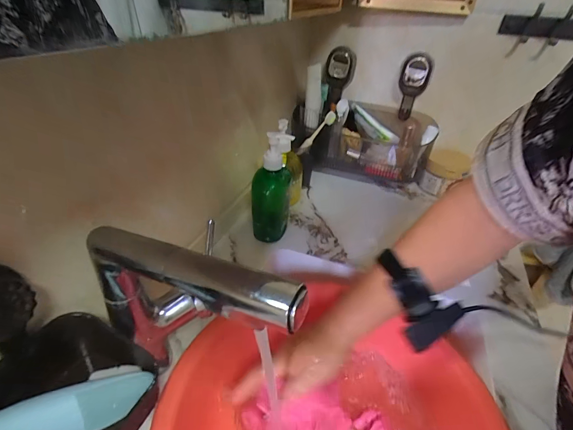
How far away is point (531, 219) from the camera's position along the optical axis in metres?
0.266

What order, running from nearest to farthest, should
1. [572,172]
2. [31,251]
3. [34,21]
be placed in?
[572,172], [31,251], [34,21]

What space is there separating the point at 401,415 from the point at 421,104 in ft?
1.942

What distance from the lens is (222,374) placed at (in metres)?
0.416

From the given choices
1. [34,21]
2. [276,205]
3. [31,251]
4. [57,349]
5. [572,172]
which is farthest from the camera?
[276,205]

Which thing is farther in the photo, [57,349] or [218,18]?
[218,18]

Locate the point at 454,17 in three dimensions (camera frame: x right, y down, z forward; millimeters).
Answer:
(317, -372, 601)

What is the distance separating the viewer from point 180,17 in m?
0.860

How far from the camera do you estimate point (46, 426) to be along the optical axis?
9.65 inches

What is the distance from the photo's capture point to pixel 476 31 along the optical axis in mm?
593

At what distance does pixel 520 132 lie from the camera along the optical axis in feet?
0.878

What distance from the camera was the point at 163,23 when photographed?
2.923 feet

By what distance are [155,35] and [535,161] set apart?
3.327ft

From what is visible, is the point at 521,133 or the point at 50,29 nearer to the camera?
the point at 521,133

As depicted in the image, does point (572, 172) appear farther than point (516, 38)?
No

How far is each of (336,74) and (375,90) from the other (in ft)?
0.330

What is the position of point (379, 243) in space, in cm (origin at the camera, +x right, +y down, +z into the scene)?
(20.5, 6.2, 70.4)

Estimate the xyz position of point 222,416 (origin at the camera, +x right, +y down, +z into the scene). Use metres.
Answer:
(-0.083, 0.263, 0.415)

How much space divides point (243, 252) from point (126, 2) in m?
0.806

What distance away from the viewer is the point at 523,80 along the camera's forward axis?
597mm

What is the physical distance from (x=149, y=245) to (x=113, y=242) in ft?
0.110

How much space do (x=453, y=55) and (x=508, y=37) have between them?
0.090 metres

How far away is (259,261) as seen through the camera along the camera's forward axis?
543 mm
